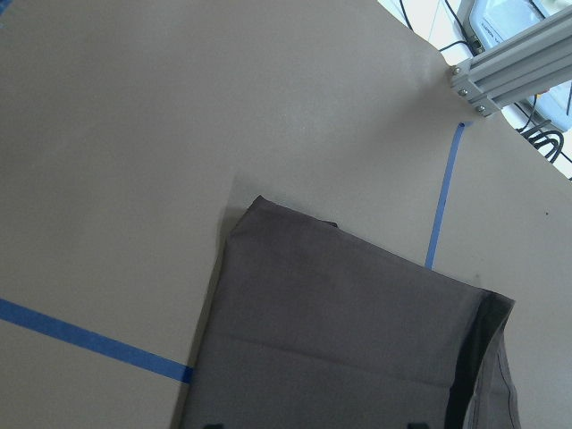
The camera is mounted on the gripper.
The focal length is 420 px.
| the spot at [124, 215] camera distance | 27.2 centimeters |
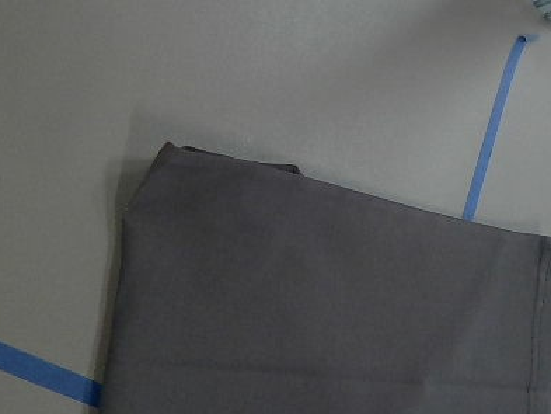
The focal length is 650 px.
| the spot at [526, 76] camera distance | 48.4 centimeters |
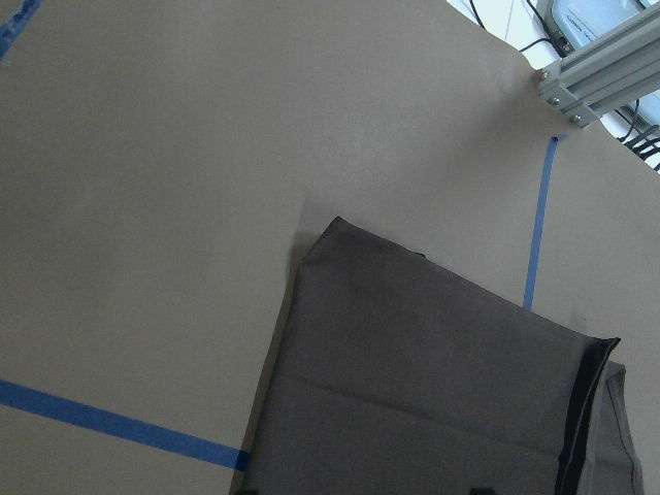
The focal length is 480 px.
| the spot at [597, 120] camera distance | 50.1 centimeters |
